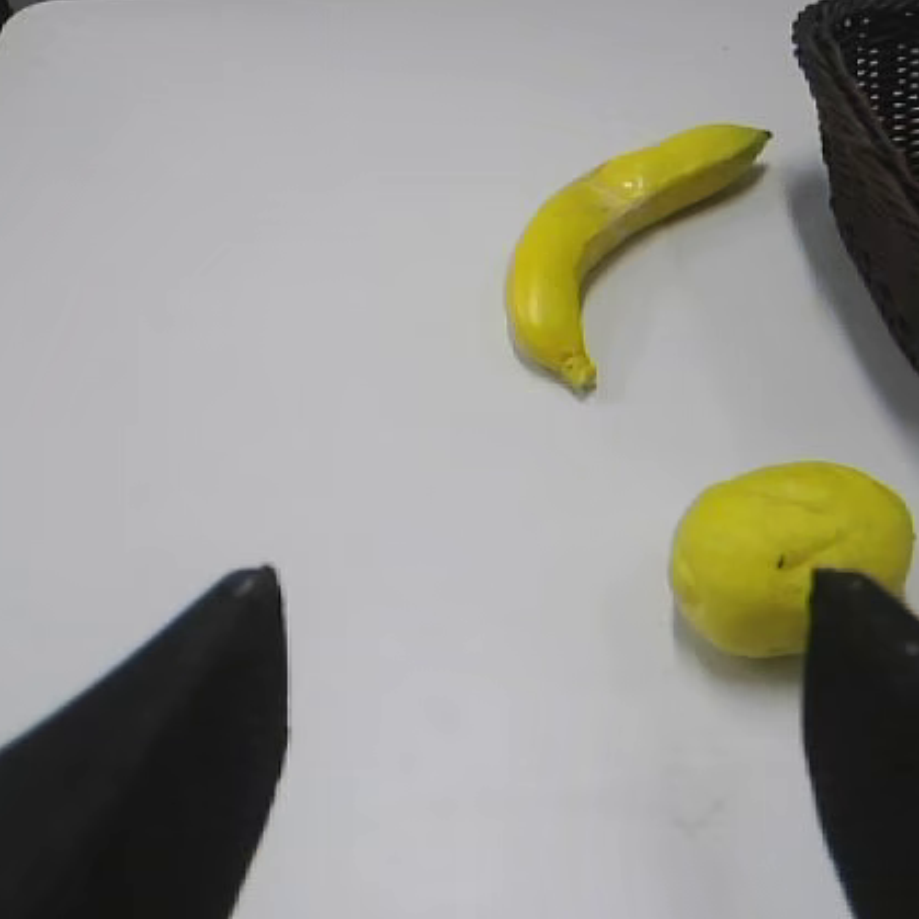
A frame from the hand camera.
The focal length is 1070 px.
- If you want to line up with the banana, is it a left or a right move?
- Right.
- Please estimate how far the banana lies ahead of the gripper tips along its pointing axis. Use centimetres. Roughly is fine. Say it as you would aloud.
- Forty centimetres.
